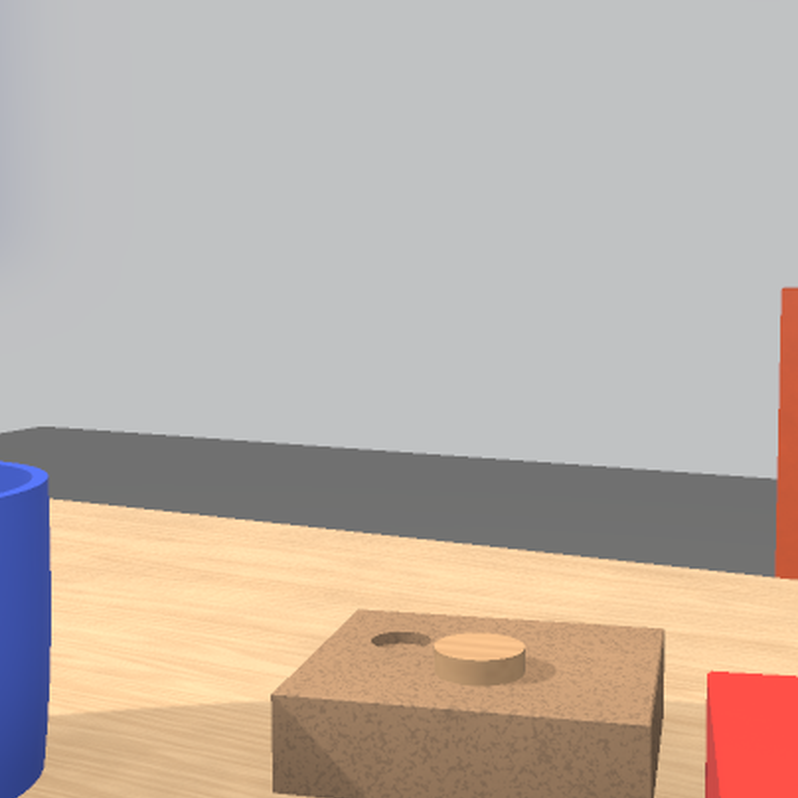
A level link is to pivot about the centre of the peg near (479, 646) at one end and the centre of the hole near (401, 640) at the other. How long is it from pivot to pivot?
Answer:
about 0.032 meters
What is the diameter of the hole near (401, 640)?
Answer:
about 0.016 meters
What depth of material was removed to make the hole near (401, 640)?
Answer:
about 0.003 meters
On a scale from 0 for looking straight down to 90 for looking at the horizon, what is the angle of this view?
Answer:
about 84 deg
